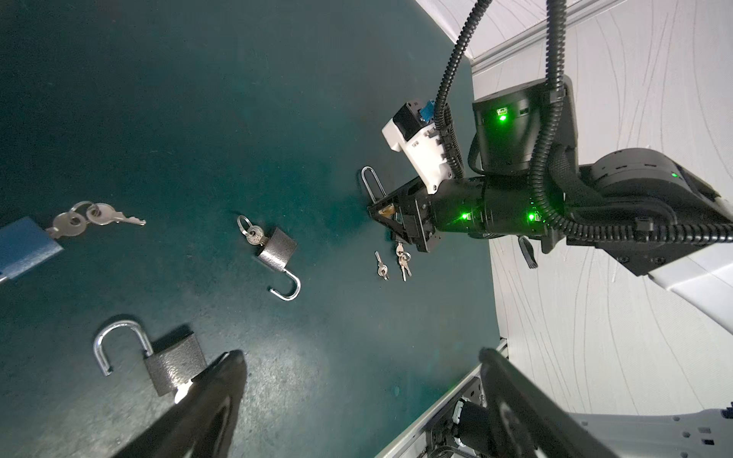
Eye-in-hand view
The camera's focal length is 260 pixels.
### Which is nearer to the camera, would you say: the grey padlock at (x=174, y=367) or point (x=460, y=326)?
grey padlock at (x=174, y=367)

